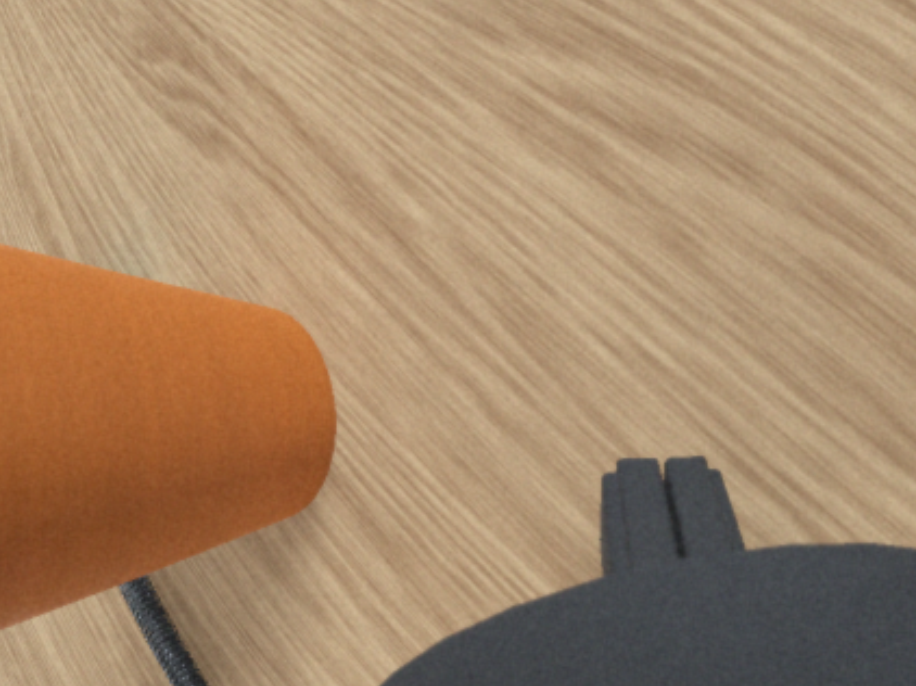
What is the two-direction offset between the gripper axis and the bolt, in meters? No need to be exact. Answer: 0.12 to the left and 0.07 down
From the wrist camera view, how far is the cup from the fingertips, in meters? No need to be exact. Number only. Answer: 0.09
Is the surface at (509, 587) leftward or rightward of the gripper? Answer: left
